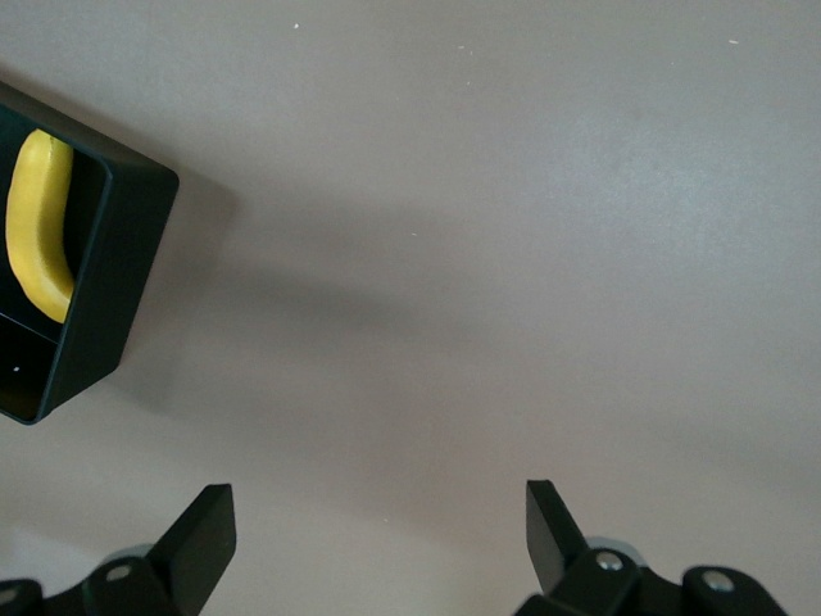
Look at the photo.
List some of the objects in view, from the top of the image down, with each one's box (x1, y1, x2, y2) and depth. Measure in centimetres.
black box: [0, 82, 178, 424]; 38.4 cm
yellow banana: [5, 130, 74, 323]; 42.0 cm

